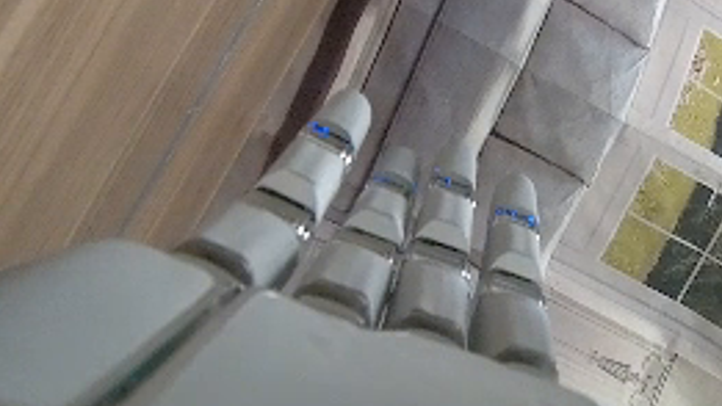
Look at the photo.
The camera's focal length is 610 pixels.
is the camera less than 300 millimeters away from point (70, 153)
nope
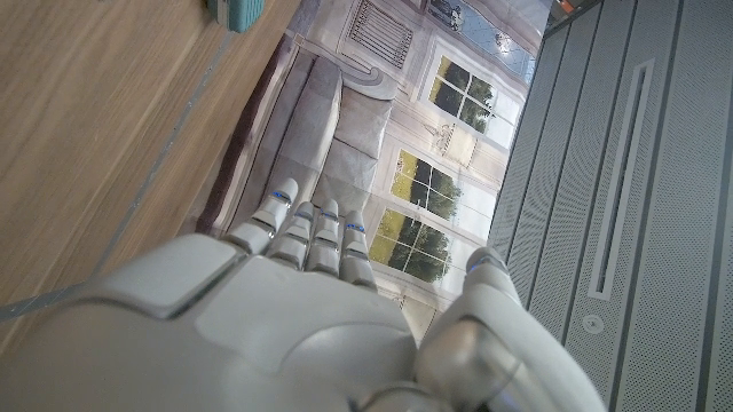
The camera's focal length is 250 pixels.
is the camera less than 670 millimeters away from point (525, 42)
nope
